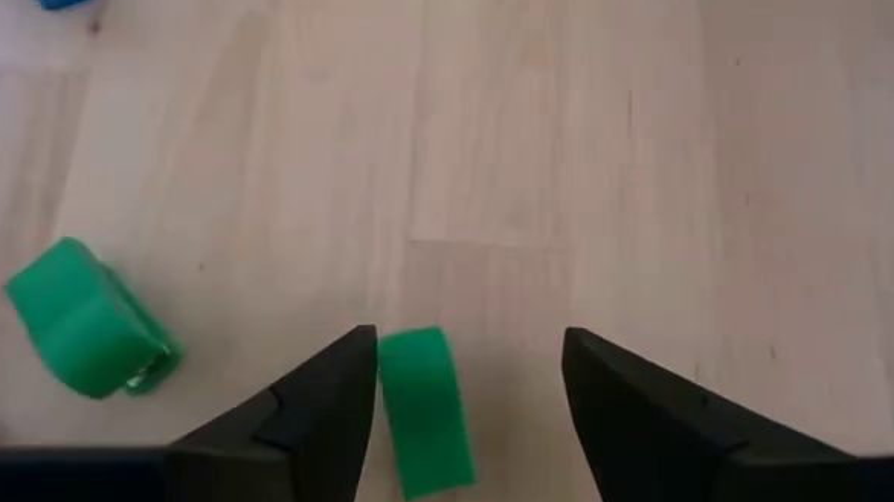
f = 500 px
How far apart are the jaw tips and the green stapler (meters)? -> 0.018
